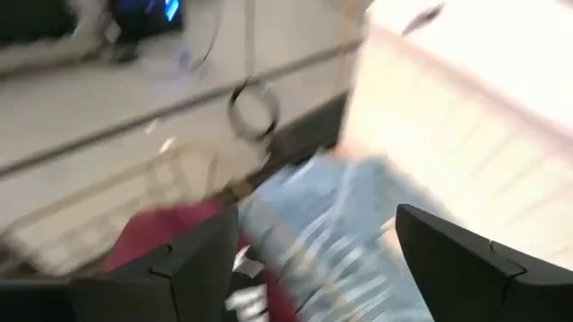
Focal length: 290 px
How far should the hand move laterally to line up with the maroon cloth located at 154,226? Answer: Left by 11.4 cm.
